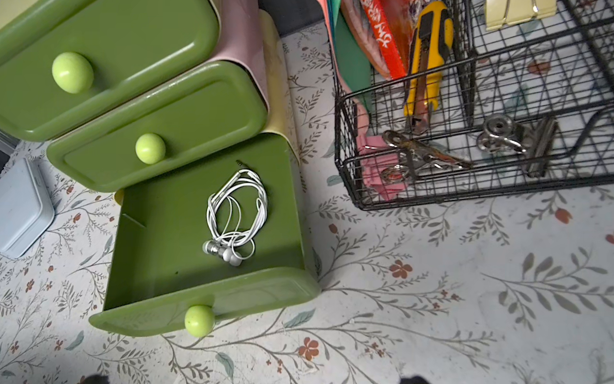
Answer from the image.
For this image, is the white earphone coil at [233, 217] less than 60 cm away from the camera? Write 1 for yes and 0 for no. 1
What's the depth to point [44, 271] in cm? 40.7 cm
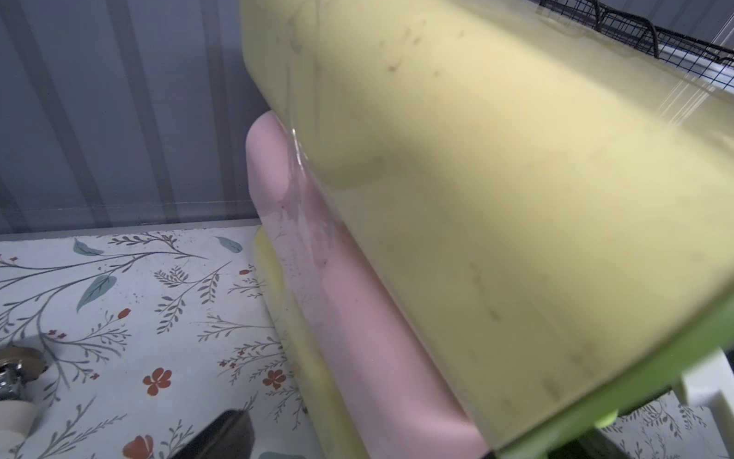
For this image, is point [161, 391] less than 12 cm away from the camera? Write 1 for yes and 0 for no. 0
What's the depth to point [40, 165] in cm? 28.6 cm
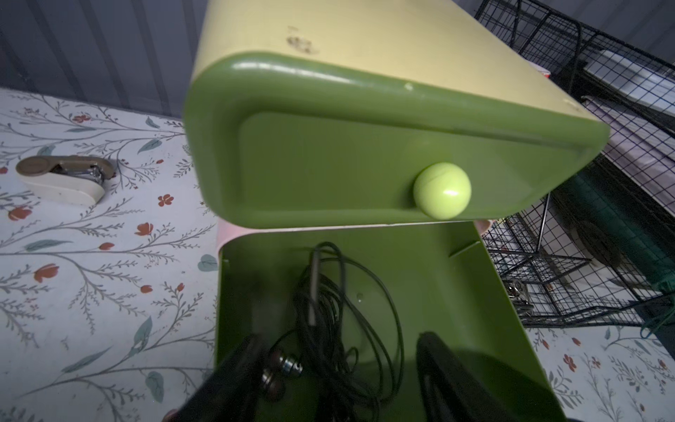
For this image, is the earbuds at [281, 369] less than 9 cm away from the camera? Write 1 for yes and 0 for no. 0
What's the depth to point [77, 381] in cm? 17.4 cm
